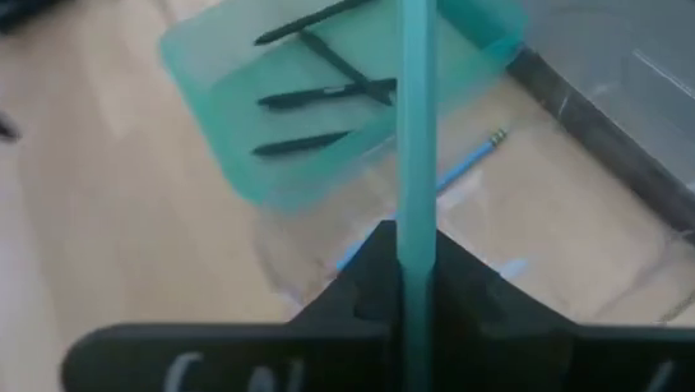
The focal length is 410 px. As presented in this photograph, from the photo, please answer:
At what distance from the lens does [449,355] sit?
70 millimetres

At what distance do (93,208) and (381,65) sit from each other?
11.42 inches

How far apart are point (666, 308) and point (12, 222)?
52.9cm

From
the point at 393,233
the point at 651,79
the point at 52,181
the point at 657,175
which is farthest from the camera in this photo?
the point at 52,181

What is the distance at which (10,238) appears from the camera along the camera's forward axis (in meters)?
0.375

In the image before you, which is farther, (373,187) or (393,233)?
(373,187)

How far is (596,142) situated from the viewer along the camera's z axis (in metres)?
0.314

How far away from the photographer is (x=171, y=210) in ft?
1.181

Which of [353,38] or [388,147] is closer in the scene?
[388,147]

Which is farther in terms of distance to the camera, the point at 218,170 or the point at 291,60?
the point at 291,60

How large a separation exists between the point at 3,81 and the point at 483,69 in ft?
1.663

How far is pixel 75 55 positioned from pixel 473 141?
436 millimetres

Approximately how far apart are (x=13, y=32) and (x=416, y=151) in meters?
0.606

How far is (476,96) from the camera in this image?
1.161 feet

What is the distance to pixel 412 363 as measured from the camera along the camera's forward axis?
0.260 feet

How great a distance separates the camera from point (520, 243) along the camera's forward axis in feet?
0.983

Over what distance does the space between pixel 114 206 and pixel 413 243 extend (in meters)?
0.364

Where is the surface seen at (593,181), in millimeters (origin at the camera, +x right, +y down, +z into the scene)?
(189, -11, 308)

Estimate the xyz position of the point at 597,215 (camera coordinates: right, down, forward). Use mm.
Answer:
(186, 14, 298)

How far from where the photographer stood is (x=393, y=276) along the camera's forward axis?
3.01 inches

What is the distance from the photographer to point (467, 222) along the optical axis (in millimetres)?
312

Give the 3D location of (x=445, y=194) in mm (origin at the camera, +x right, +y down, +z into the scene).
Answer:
(78, -1, 325)

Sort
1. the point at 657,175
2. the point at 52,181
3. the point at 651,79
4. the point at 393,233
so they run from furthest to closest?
the point at 52,181
the point at 651,79
the point at 657,175
the point at 393,233
